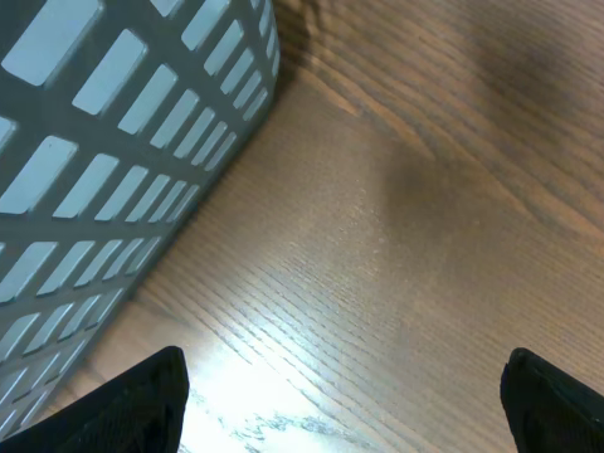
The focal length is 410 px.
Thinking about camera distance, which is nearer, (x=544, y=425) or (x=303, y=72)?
(x=544, y=425)

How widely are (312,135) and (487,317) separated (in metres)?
0.170

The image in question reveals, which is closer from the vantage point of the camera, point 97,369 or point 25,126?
point 25,126

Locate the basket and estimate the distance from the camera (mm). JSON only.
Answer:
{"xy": [49, 150], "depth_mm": 121}

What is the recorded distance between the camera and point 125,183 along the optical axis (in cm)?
16.7

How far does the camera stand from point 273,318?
0.916 feet

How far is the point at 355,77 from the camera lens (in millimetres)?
284

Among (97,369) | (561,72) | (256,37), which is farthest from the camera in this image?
(97,369)

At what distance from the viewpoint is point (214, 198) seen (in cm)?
29.2

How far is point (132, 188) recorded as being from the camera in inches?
6.88

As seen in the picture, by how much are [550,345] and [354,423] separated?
0.138 m

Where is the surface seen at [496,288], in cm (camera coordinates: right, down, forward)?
(12.8, 4.1, 25.8)

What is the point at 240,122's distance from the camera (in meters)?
0.238

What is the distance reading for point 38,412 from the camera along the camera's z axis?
263 mm

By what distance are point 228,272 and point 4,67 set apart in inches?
8.01

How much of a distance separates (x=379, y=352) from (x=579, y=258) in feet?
0.479

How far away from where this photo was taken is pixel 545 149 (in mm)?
260

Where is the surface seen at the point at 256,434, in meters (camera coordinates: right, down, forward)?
(-0.030, 0.139, 0.275)
